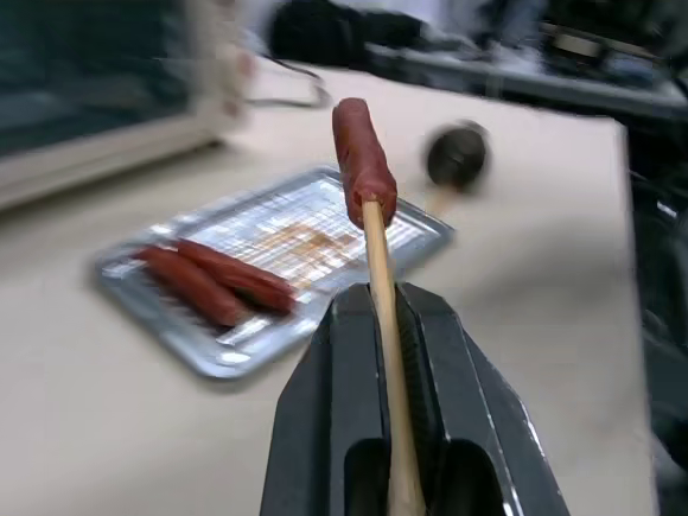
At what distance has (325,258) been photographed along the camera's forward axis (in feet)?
1.040

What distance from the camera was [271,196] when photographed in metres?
0.398

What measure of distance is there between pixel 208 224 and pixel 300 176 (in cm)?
12.2

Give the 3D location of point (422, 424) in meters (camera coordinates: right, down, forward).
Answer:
(0.011, 0.024, 0.065)

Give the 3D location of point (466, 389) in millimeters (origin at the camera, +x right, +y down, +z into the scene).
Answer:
(17, 19, 65)

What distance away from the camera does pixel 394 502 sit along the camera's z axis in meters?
0.065

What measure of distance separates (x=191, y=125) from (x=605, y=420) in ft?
1.228

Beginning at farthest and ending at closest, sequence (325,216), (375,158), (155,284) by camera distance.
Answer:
(325,216), (155,284), (375,158)

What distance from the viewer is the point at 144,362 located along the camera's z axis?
0.224 meters

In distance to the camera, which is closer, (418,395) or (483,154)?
(418,395)

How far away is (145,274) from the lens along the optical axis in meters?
0.286

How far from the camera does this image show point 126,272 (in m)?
0.289

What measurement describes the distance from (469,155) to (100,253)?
1.029 feet

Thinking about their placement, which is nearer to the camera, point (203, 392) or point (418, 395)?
point (418, 395)

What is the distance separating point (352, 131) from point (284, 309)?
0.133 meters

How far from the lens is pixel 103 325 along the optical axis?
246 mm

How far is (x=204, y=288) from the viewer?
10.43 inches

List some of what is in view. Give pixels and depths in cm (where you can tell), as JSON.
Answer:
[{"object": "skewer", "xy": [387, 339]}, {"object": "sausage", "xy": [362, 161], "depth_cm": 14.0}]
